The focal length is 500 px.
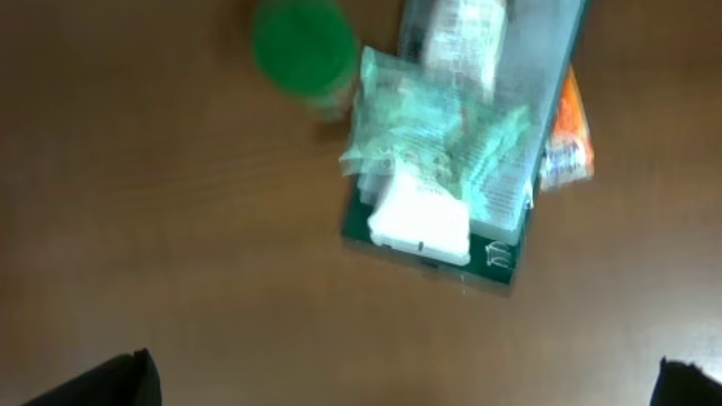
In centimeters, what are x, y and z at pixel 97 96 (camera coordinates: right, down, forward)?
(-23.1, -9.4, 45.3)

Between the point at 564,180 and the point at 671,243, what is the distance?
0.310 feet

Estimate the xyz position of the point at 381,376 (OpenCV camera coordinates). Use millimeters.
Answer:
(17, 140, 402)

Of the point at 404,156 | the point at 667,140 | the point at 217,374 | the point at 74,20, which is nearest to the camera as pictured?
the point at 404,156

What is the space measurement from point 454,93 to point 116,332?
35.1 centimetres

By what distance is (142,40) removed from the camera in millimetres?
447

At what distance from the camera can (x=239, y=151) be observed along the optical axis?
0.427 metres

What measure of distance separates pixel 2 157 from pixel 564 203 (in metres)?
0.492

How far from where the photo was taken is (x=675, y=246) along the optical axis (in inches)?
14.26

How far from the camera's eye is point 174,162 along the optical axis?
438 millimetres

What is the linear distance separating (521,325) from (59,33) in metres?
0.473

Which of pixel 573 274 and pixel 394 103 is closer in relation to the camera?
pixel 394 103

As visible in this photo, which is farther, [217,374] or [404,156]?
[217,374]

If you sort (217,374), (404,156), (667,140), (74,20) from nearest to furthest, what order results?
(404,156) < (667,140) < (217,374) < (74,20)

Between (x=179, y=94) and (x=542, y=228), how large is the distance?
0.323 meters

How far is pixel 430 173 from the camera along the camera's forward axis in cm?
32.7

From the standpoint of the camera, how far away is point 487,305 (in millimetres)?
388

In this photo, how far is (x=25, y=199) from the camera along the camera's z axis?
1.523ft

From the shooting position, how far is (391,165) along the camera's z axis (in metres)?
0.335

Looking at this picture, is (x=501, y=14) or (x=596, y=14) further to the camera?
(x=596, y=14)

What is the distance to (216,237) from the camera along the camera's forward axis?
1.410ft

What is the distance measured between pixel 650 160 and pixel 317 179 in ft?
0.855

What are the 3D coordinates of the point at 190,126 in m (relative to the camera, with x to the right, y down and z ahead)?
(-0.145, -0.065, 0.436)
